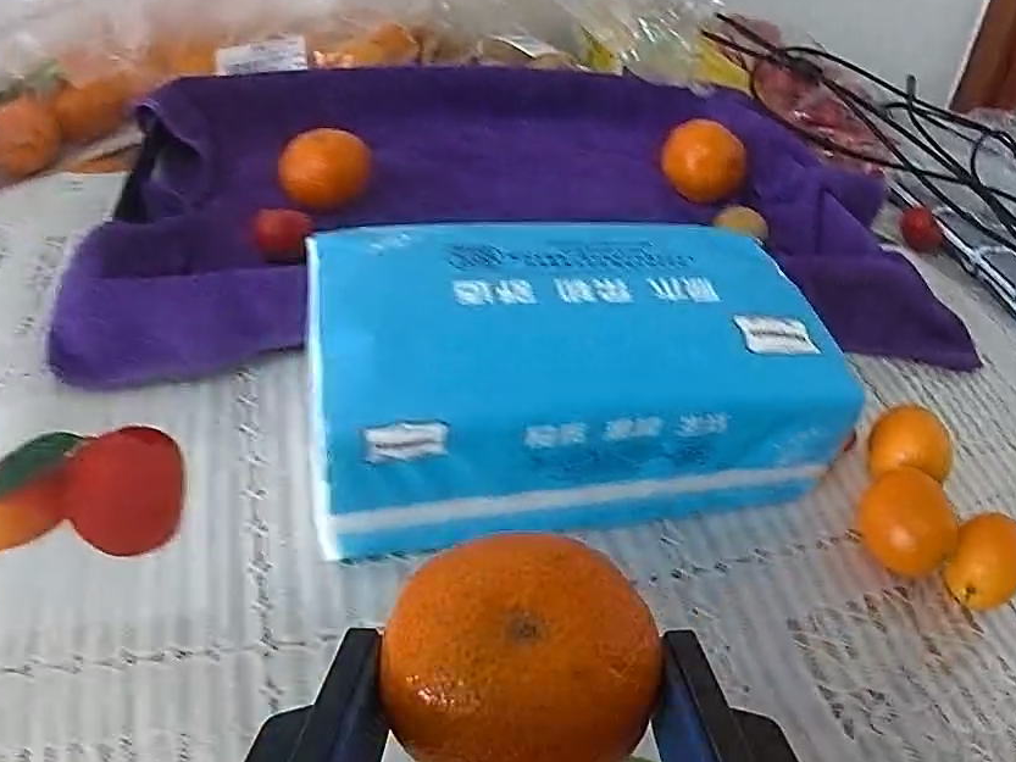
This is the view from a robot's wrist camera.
If a report wrongly lists one of the blue tissue pack @ column 494, row 374 or the fruit @ column 325, row 165 as the smaller, which one does it list?
the blue tissue pack
Tearing strips off a print of this image starting at its top, which of the orange @ column 521, row 649 or the fruit @ column 325, row 165 is torn away first?
the fruit
If held right in front of the wrist camera, which would block more of the view, the fruit @ column 325, row 165 or the blue tissue pack @ column 494, row 374?
the blue tissue pack
Seen through the back of a slide of this image, which side holds the fruit @ column 325, row 165, left or right?
right
Copying the photo's arrangement of the fruit @ column 325, row 165 and the orange @ column 521, row 649 onto a shelf, which side would the orange @ column 521, row 649 occupy, left or right?
right
Does the blue tissue pack @ column 494, row 374 fall short of being as far from the camera as the fruit @ column 325, row 165?
yes
